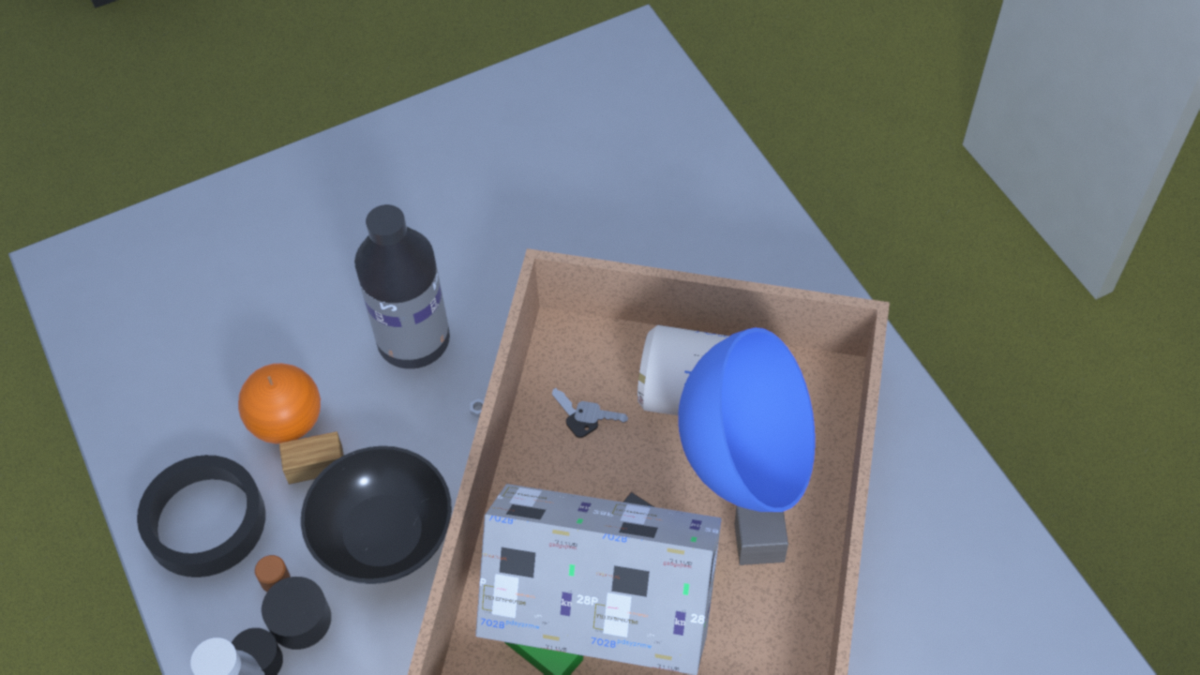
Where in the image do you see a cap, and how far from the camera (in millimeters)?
[261, 649], 1085 millimeters

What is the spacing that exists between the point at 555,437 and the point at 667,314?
5.67 inches

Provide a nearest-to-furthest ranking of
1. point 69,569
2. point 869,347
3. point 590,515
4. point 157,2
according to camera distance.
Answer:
point 590,515, point 869,347, point 69,569, point 157,2

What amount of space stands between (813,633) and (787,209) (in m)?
0.406

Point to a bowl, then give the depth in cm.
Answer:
(376, 515), 116.5 cm

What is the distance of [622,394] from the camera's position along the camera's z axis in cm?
122.2

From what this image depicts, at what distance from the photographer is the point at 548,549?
1018 millimetres

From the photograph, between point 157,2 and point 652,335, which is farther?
point 157,2

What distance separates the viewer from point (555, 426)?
1.207 meters

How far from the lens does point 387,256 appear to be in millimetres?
1133

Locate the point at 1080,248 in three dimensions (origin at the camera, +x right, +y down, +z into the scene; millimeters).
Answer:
(770, -142, 2346)

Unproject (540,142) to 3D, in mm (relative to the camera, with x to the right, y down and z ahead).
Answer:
(-56, -183, 1378)

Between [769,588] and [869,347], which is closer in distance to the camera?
[769,588]

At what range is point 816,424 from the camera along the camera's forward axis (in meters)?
1.203

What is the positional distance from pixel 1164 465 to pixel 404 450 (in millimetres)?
1452

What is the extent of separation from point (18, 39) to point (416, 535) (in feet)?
6.496

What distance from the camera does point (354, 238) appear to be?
1.321 metres

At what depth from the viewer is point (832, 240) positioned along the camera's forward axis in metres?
2.446

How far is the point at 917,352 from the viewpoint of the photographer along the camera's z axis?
2321mm
